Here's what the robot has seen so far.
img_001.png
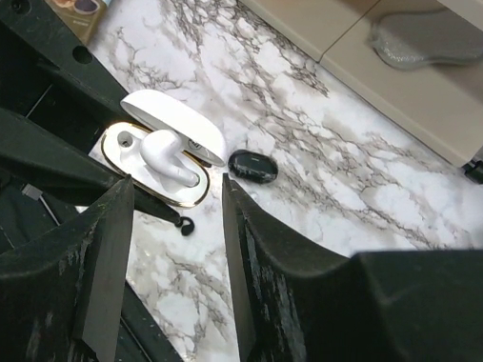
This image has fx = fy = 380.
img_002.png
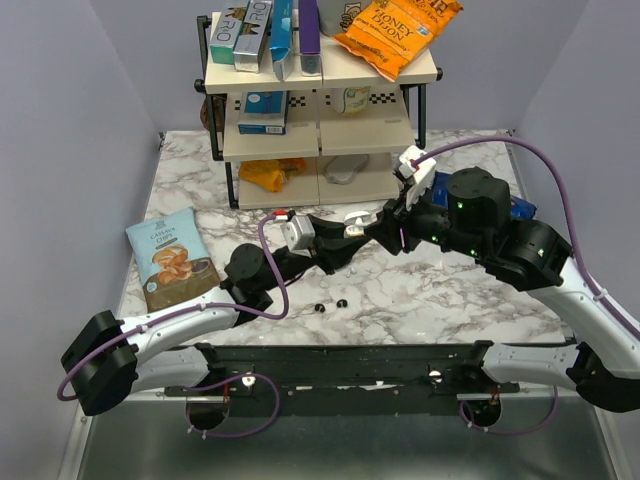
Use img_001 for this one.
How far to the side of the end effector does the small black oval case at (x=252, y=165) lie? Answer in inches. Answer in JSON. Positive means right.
{"right_in": 3.5}
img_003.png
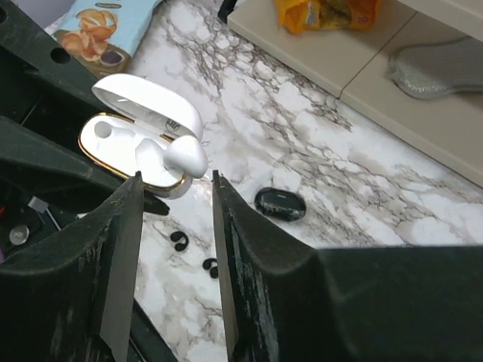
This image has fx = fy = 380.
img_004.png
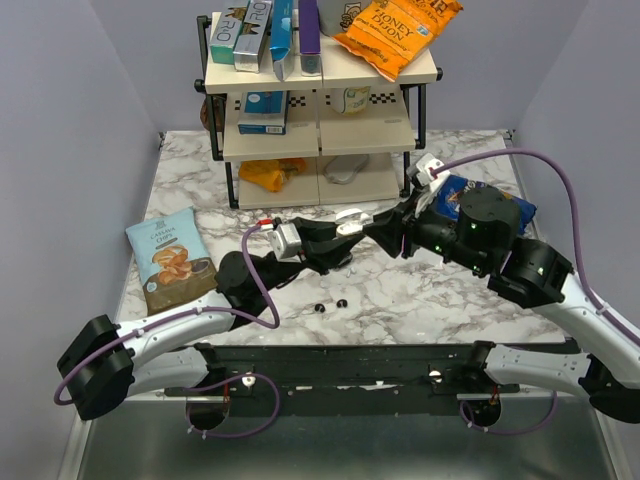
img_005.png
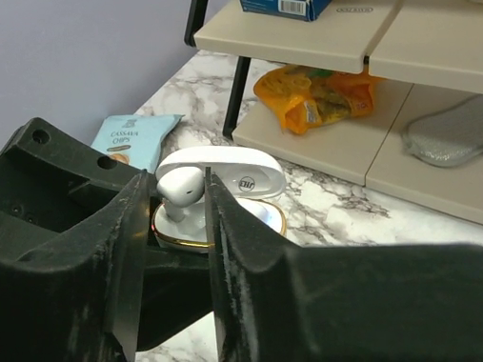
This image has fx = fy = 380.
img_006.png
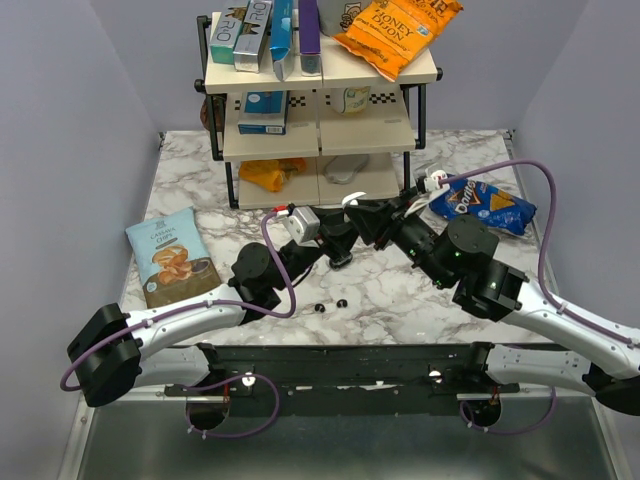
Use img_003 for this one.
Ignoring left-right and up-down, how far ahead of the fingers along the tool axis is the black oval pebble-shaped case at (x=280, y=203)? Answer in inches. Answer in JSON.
{"value_in": 6.4}
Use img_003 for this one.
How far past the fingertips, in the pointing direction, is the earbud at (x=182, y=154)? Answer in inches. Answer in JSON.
{"value_in": 0.3}
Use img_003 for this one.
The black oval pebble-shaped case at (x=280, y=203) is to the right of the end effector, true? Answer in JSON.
{"value": true}
